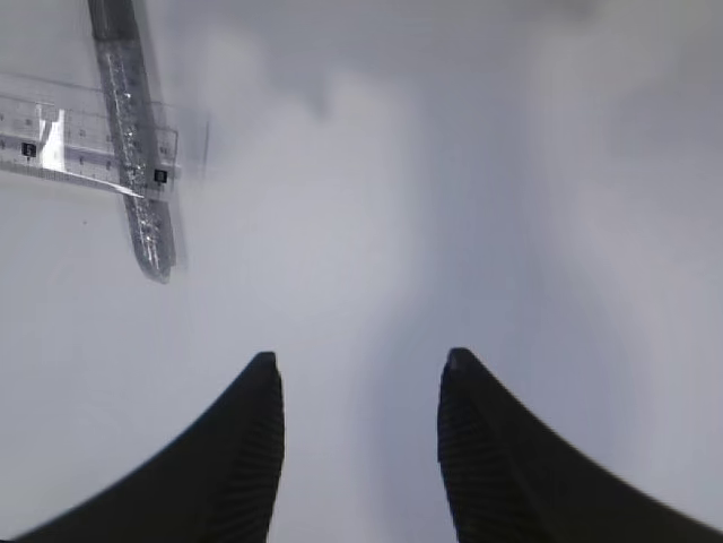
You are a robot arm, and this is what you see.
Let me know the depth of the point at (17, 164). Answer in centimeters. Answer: Estimated at 21.6 centimeters.
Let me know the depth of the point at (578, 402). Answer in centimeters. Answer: Estimated at 27.5 centimeters.
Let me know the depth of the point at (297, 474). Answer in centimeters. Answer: Estimated at 28.8 centimeters.
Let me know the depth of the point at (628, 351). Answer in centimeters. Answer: Estimated at 26.6 centimeters.
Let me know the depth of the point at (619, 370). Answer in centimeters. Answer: Estimated at 26.9 centimeters.
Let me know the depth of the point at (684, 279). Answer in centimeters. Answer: Estimated at 25.3 centimeters.
